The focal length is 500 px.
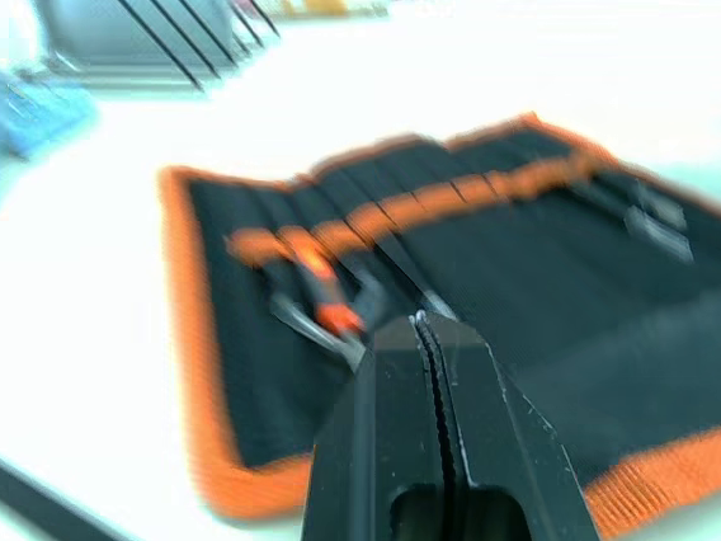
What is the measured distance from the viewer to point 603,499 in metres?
0.106

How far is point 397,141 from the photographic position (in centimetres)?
27.6

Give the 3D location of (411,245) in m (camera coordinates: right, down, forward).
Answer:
(0.020, -0.009, 0.192)

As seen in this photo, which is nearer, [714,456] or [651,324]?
[714,456]

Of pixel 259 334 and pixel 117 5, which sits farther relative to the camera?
pixel 117 5

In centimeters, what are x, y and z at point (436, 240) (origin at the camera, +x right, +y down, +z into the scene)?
(3.0, -1.1, 19.6)

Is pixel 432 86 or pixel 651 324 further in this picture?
pixel 432 86

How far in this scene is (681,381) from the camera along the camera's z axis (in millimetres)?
131

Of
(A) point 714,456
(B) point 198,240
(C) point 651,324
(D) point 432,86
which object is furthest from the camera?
(D) point 432,86

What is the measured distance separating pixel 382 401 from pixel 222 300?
0.362 feet

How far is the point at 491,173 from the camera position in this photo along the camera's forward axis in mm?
236

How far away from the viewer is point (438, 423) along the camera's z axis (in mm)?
65

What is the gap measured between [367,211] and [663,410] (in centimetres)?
13.1

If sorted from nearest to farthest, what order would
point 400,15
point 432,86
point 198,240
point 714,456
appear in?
point 714,456
point 198,240
point 432,86
point 400,15

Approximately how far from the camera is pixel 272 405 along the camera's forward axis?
0.135 m

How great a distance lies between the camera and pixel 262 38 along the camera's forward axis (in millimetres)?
555

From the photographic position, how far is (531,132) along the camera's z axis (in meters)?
0.273

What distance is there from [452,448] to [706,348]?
120mm

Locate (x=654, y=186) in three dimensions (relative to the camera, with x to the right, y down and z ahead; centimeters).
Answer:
(13.1, -3.7, 21.9)

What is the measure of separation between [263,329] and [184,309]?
28mm

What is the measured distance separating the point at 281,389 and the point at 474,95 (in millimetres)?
263

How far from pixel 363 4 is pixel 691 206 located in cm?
46.3

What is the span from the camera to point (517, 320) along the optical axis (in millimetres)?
157
